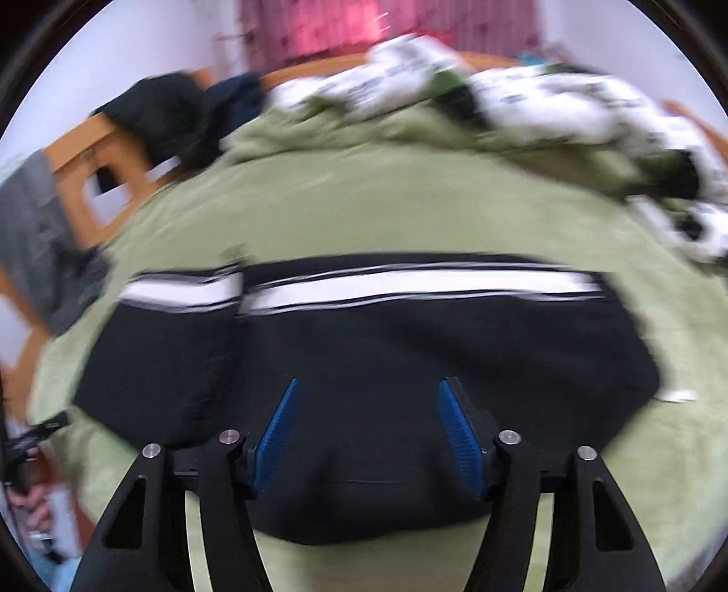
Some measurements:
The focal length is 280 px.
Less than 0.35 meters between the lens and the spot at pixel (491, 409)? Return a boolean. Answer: True
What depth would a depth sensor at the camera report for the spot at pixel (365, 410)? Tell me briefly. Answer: Estimated at 0.199 meters.
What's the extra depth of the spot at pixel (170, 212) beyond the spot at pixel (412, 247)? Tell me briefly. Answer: I'd say 0.223 meters.
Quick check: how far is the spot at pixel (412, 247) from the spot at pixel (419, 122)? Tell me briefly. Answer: I'd say 0.417 meters.
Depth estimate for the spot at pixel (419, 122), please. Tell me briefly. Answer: Somewhere near 0.541 meters.
